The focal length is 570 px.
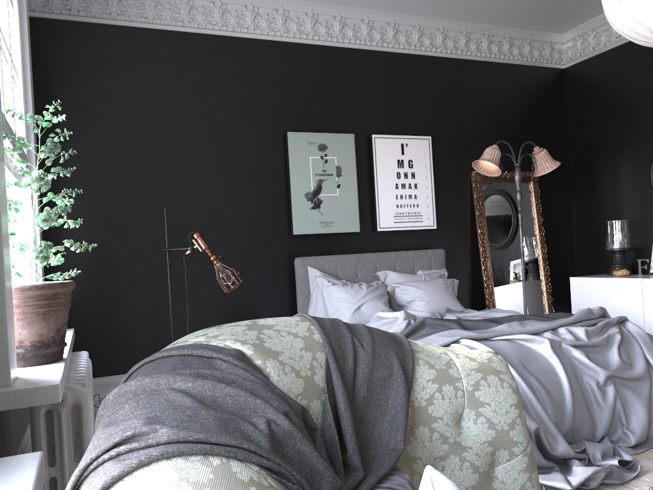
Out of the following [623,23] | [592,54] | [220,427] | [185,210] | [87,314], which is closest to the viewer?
[220,427]

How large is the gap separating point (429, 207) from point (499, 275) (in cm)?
120

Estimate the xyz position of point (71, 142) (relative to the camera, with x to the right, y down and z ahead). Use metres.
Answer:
(-2.27, -1.01, 5.02)

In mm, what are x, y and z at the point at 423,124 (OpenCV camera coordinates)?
(1109, -1500, 6451)

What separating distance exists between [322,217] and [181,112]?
5.67ft

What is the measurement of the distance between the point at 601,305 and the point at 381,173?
280cm

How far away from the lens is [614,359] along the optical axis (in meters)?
3.71

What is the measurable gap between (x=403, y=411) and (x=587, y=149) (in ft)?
21.4

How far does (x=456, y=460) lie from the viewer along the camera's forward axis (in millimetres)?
1628

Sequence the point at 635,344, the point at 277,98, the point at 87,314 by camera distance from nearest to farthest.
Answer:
the point at 635,344, the point at 87,314, the point at 277,98

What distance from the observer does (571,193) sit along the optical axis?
7.29 meters

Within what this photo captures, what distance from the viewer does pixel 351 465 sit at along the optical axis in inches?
51.4

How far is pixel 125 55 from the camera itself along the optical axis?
5215mm

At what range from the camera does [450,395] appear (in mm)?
1678

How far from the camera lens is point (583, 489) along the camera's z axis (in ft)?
9.74

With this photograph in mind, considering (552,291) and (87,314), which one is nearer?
(87,314)

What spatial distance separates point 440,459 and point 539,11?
20.2 ft

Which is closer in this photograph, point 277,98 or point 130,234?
point 130,234

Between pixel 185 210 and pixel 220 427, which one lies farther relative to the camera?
pixel 185 210

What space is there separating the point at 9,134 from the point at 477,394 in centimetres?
230

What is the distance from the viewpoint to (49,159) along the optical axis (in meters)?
2.44

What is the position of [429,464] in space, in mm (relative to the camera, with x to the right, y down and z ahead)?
(292, 588, 1601)

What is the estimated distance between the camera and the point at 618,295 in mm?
5954
